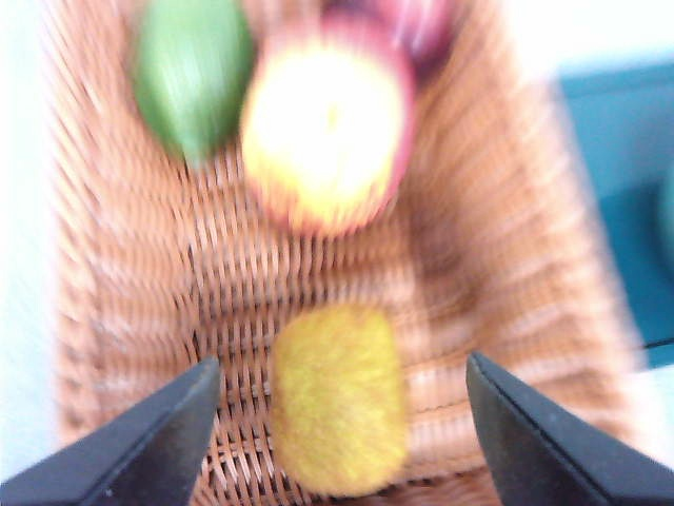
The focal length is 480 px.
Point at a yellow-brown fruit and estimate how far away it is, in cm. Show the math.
Location: (339, 400)
Edges: (272, 402), (408, 398)
Size in the image = √((408 - 272)² + (402 - 398)²) = 136 px
Actual size ≈ 5.1 cm
Distance from the camera = focal length · actual size / size in the image = 480 · 5.1 / 136 = 18.0 cm
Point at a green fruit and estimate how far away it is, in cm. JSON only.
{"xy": [192, 75], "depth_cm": 20.8}
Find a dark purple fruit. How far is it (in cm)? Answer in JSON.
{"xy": [421, 26], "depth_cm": 21.2}
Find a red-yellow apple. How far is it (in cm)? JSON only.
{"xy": [328, 137], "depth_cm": 18.5}
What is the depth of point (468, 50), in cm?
22.4
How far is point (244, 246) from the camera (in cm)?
24.1
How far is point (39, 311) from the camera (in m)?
0.238
